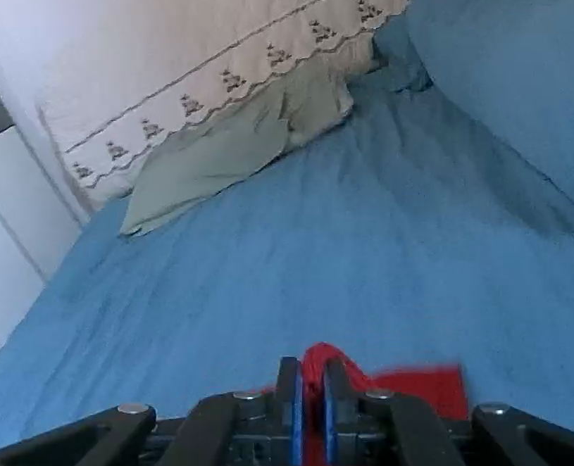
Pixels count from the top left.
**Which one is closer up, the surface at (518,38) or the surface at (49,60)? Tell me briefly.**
Pretty sure it's the surface at (518,38).

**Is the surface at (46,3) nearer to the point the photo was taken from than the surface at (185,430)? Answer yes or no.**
No

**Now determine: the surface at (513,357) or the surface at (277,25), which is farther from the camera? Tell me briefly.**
The surface at (277,25).

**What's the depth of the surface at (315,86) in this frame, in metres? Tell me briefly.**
The surface at (315,86) sits about 1.40 metres away.

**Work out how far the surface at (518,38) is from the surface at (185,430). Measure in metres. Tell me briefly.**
Somewhere around 0.63 metres.

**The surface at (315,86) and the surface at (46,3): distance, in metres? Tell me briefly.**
About 0.97 metres apart.

